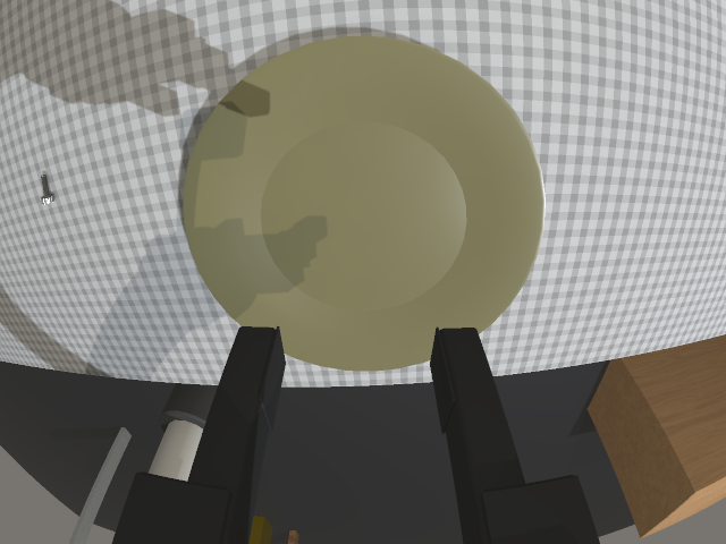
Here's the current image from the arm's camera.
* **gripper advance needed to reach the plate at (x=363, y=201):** 16.5 centimetres.
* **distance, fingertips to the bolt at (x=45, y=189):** 33.3 centimetres.
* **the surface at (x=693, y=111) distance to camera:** 20.6 centimetres.
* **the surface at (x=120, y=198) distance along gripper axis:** 17.4 centimetres.
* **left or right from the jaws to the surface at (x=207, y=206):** Left.
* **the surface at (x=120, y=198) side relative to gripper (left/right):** Left.
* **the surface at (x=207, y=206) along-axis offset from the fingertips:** 15.6 centimetres.
